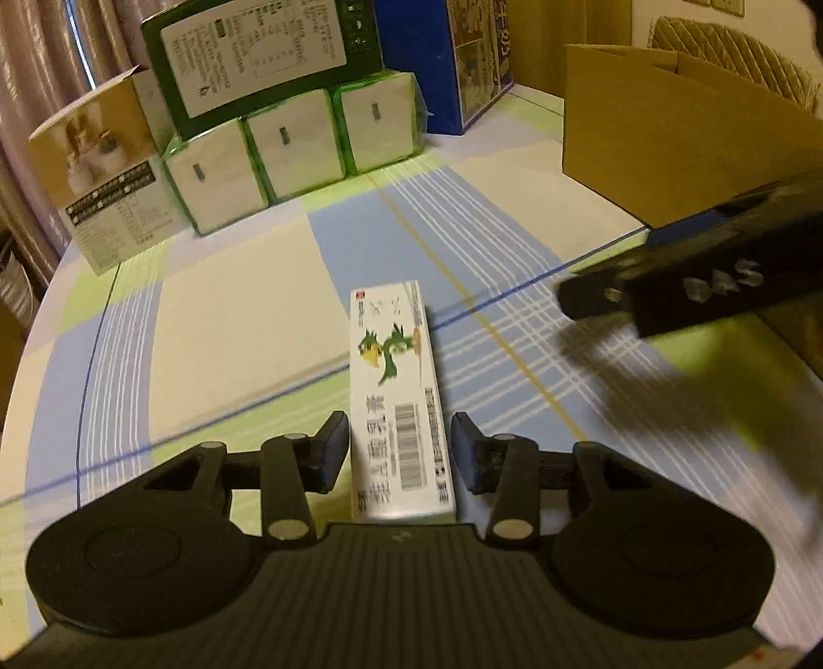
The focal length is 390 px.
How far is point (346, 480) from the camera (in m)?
0.16
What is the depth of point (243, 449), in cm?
18.2
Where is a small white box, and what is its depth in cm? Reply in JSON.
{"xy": [296, 133], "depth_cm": 30.9}
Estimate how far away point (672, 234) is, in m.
0.17
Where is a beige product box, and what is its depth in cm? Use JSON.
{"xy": [401, 472], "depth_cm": 13.1}
